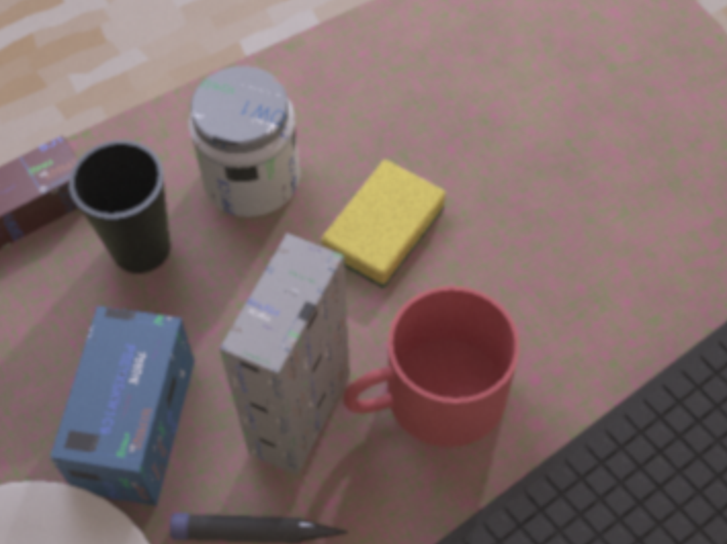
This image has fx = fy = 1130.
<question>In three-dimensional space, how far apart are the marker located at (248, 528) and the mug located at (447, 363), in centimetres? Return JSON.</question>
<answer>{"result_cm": 19.8}</answer>
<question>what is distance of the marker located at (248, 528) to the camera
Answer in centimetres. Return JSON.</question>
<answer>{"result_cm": 77.8}</answer>
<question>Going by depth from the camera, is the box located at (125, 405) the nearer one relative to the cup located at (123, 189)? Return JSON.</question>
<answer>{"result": true}</answer>
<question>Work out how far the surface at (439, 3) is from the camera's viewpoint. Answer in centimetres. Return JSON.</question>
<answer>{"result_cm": 104.6}</answer>
